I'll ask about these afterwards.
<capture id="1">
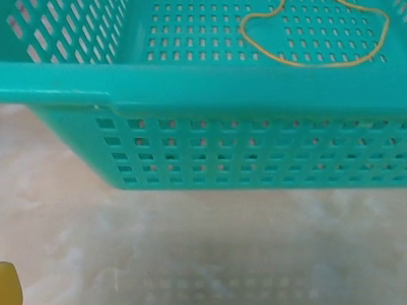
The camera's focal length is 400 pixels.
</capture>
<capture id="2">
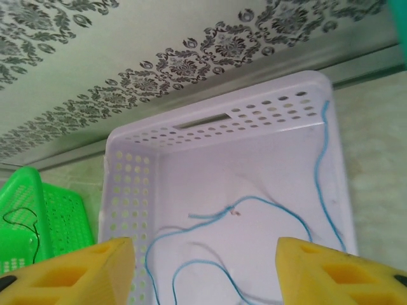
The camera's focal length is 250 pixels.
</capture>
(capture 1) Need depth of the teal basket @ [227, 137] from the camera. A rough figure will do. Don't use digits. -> fourteen centimetres
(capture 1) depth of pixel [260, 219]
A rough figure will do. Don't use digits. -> twenty centimetres
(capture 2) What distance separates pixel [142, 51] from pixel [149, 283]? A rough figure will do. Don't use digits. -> twenty-eight centimetres
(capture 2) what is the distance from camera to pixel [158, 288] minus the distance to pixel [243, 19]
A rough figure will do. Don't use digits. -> ten centimetres
